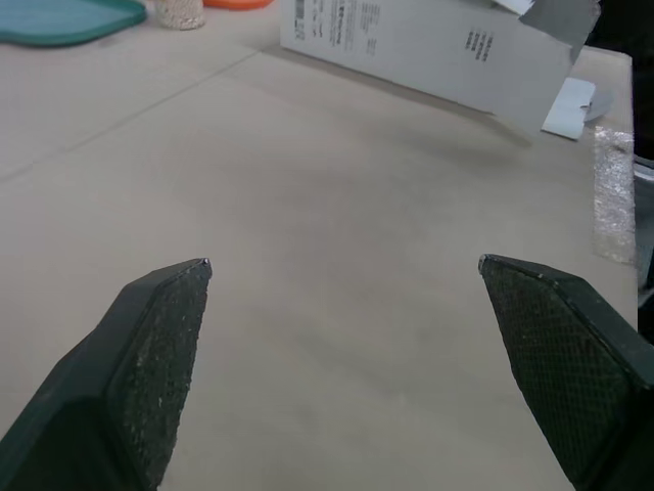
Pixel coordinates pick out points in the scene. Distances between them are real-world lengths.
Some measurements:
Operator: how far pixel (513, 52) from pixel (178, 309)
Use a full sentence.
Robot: The vector from pixel (513, 52) to pixel (178, 309) has a length of 0.362 m.
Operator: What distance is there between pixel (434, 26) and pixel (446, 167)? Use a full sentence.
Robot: The distance from pixel (434, 26) to pixel (446, 167) is 0.144 m.
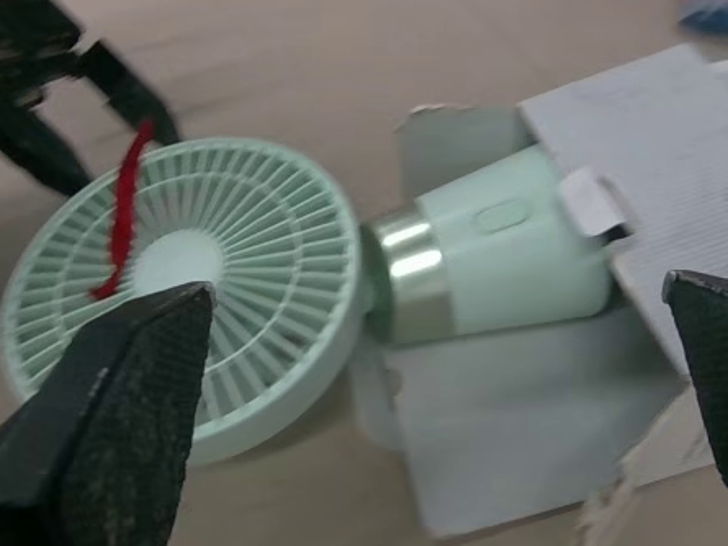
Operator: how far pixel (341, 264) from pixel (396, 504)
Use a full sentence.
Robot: The vector from pixel (341, 264) to pixel (396, 504) has a length of 0.099 m.
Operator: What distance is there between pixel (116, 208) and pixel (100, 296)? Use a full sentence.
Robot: The distance from pixel (116, 208) to pixel (100, 296) is 0.041 m.
